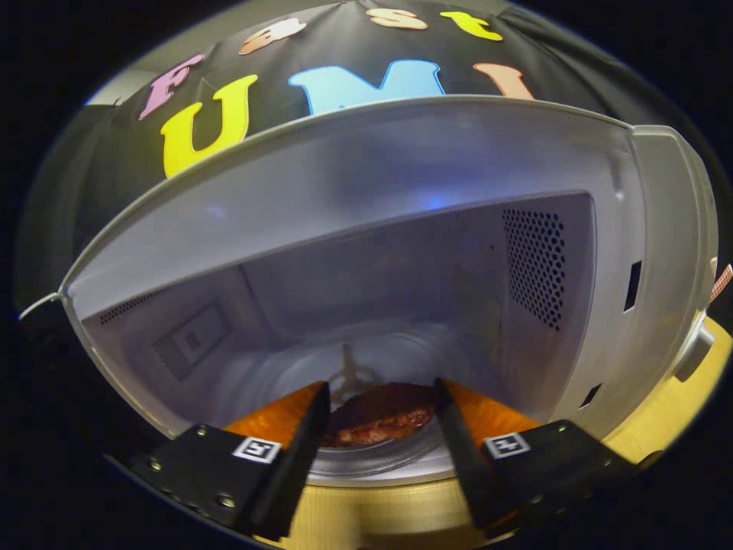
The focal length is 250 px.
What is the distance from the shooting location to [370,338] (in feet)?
0.916

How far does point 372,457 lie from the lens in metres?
0.130

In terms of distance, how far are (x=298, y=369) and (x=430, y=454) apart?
0.182 metres

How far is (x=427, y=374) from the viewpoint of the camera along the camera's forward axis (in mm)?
209

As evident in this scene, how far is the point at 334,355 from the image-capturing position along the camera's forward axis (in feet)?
0.879

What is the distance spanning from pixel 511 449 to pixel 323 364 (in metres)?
0.235

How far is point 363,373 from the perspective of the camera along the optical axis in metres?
0.230

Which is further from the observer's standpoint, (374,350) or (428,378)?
(374,350)

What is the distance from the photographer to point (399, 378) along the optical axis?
0.700 feet

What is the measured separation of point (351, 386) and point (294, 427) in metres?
0.147

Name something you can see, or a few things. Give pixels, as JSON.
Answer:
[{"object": "small vent grille", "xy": [191, 344]}, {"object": "microwave", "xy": [374, 229]}, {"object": "food", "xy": [382, 416]}, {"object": "glass turntable", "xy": [374, 458]}, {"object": "round knob", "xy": [693, 353]}, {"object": "perforated panel", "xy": [534, 267]}]

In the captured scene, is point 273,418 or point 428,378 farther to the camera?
point 428,378

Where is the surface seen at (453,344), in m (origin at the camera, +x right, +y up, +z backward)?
(0.087, -0.080, -0.234)

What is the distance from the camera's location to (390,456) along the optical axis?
0.130m

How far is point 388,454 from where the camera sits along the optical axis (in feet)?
0.432

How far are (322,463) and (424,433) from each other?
8.1 centimetres

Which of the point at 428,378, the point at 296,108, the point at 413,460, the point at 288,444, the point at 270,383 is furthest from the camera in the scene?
the point at 296,108

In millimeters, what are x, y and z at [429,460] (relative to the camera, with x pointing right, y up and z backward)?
(40, -142, -118)
